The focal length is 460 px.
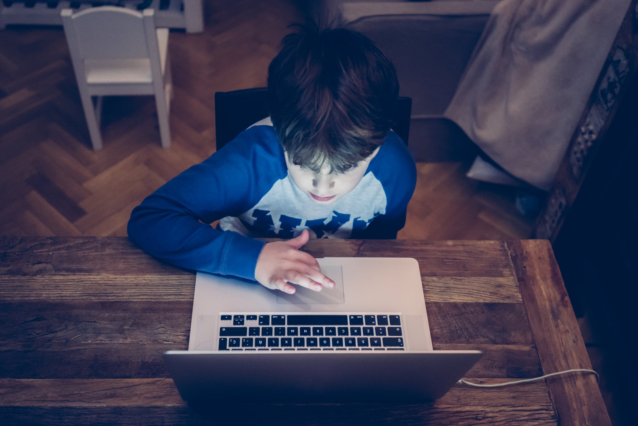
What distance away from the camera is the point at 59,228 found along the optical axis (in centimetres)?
167

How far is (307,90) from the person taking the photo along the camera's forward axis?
0.72m

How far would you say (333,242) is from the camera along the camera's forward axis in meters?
0.86

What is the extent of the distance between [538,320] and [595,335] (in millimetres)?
981

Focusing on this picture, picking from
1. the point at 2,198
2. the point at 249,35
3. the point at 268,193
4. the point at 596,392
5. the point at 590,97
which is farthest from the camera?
the point at 249,35

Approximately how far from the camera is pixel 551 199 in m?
1.58

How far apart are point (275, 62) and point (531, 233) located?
133 cm

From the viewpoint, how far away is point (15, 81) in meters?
2.08

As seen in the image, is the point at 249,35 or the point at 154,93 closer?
the point at 154,93

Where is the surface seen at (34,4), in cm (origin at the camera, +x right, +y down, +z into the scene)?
(-137, -100, 223)

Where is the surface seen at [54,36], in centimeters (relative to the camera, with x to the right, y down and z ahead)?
(-130, -87, 229)

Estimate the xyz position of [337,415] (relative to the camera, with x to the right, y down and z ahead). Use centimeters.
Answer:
(3, 30, 69)

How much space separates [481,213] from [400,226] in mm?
898

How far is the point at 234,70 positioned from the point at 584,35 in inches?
58.3

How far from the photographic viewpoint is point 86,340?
2.40 ft

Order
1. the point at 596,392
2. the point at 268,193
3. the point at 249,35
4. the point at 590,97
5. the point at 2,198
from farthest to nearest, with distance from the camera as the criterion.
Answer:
the point at 249,35
the point at 2,198
the point at 590,97
the point at 268,193
the point at 596,392

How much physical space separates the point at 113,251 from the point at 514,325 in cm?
71

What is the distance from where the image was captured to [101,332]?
738mm

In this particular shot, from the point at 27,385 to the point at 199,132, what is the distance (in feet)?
4.74

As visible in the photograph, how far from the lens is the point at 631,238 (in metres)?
1.44

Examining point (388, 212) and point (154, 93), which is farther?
point (154, 93)

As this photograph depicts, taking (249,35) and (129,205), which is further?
(249,35)

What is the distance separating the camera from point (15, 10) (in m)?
2.23
